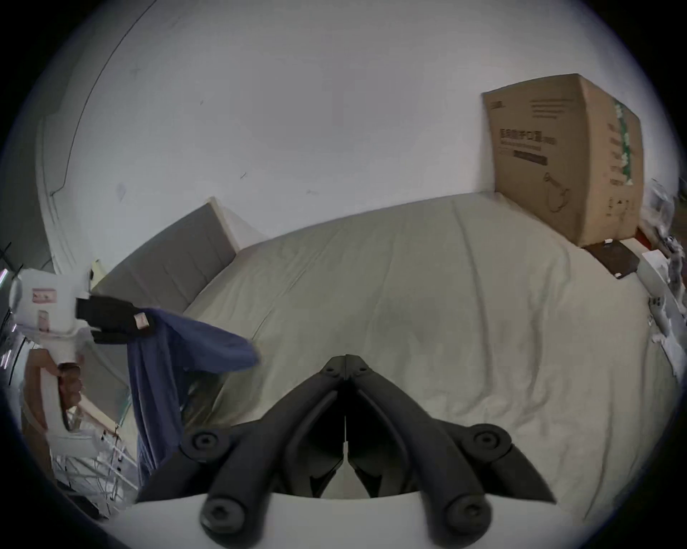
- which is deeper the point at (495, 306) or the point at (179, 251)
- the point at (179, 251)
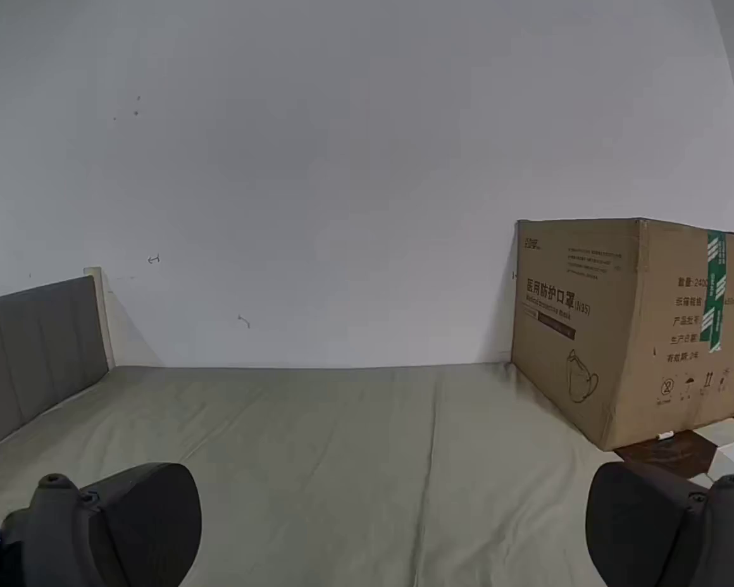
- which is deeper the point at (566, 267) or the point at (671, 375)
- the point at (566, 267)
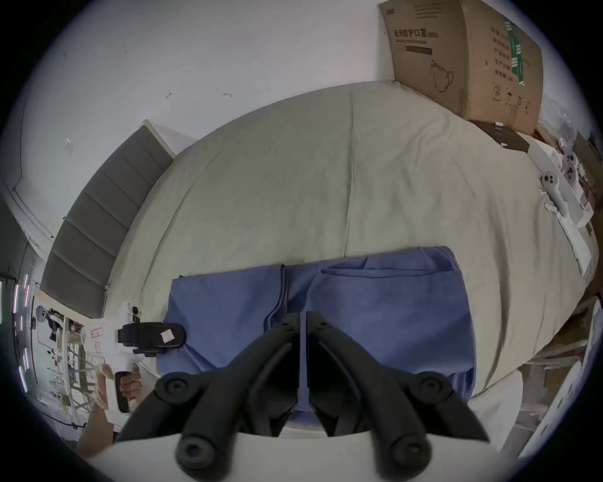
- which is deeper the point at (324, 165) or the point at (163, 136)
- the point at (163, 136)
